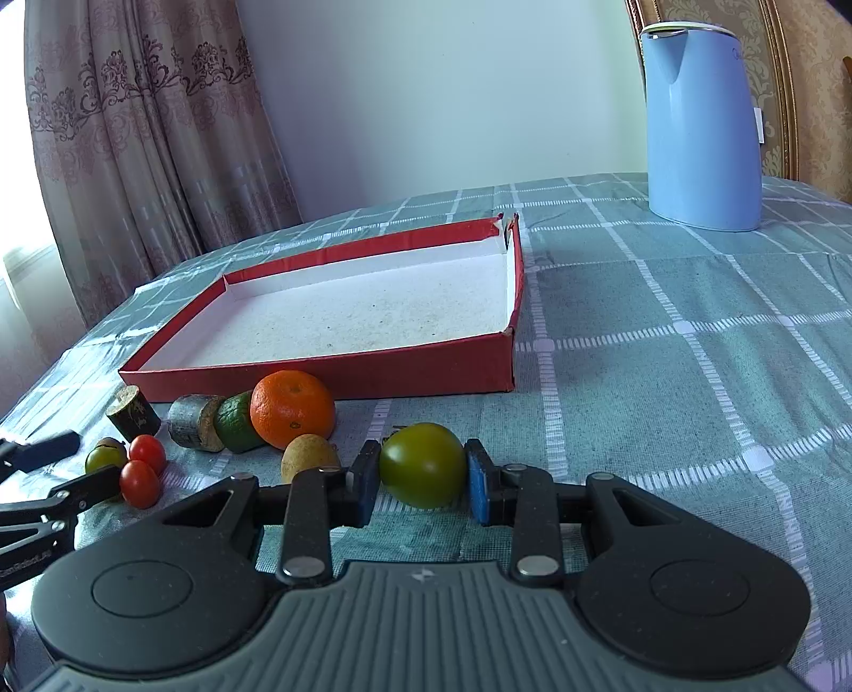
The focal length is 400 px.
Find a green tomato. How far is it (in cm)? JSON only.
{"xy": [421, 462], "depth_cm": 12.4}
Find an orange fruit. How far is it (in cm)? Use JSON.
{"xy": [291, 404], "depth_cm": 18.7}
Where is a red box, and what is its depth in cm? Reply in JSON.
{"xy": [379, 294], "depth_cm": 33.9}
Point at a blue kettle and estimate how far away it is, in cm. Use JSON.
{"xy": [702, 128], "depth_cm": 28.1}
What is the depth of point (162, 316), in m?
0.482
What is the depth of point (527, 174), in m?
1.026
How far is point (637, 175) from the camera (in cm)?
55.9
